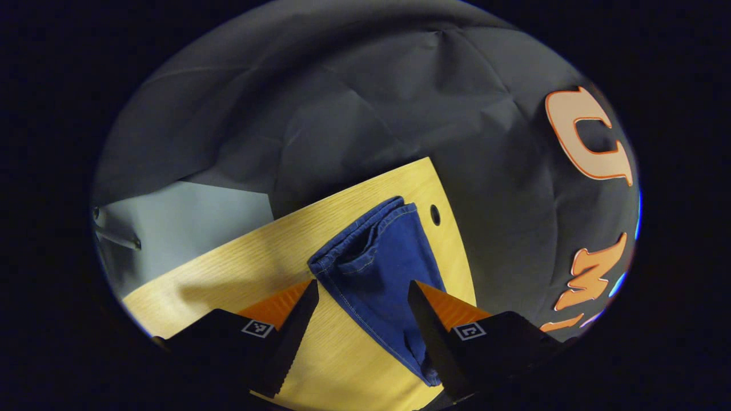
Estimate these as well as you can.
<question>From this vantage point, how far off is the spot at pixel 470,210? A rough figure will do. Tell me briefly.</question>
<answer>Around 49 centimeters.</answer>
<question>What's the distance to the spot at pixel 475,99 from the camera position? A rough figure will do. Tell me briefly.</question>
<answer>It's roughly 30 centimeters from the lens.</answer>
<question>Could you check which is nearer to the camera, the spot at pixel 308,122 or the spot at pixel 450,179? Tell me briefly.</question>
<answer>The spot at pixel 308,122.</answer>
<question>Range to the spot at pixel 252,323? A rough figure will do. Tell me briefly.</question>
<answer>That's 6 centimeters.</answer>
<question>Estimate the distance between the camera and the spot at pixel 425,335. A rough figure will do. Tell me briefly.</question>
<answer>That's 9 centimeters.</answer>
